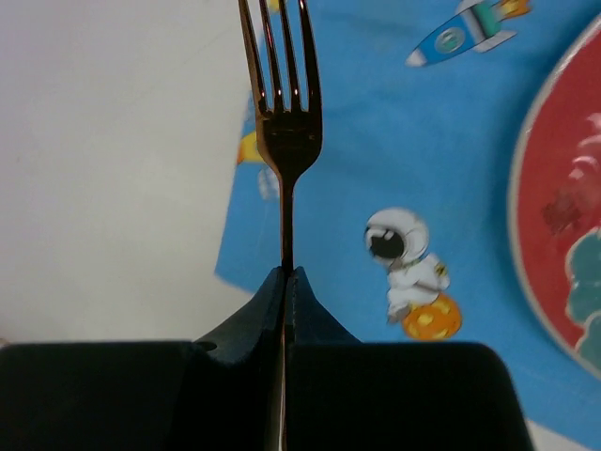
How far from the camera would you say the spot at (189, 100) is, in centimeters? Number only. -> 24.1
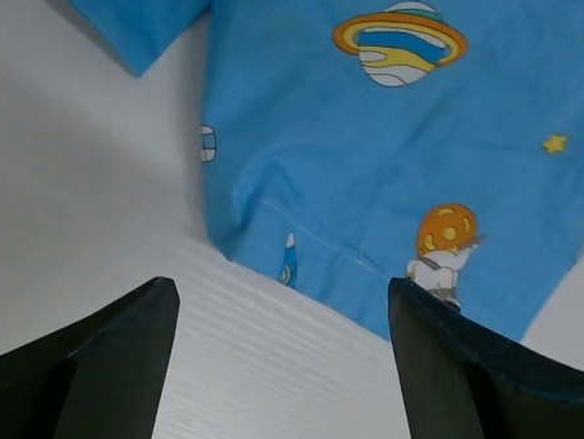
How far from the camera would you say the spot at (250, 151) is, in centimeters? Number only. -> 20.7
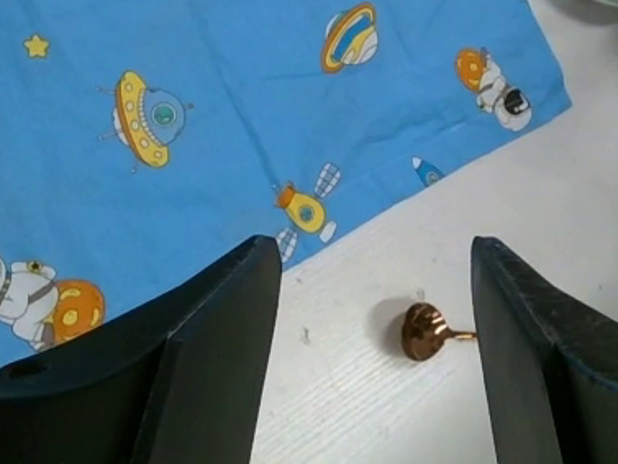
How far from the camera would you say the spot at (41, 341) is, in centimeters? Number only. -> 36.0
